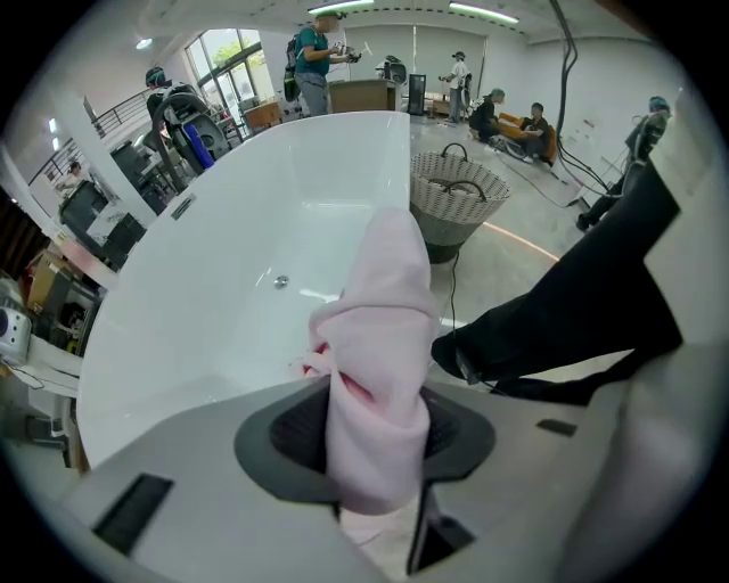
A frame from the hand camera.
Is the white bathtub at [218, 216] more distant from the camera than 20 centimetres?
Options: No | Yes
Yes
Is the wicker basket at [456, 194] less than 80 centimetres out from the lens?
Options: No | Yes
Yes
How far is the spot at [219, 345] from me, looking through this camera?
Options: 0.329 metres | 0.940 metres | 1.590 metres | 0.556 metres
0.556 metres
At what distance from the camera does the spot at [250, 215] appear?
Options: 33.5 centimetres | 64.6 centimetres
64.6 centimetres
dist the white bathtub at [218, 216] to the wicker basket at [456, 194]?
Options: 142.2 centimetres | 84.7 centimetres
84.7 centimetres
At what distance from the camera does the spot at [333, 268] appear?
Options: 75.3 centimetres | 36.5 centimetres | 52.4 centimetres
75.3 centimetres
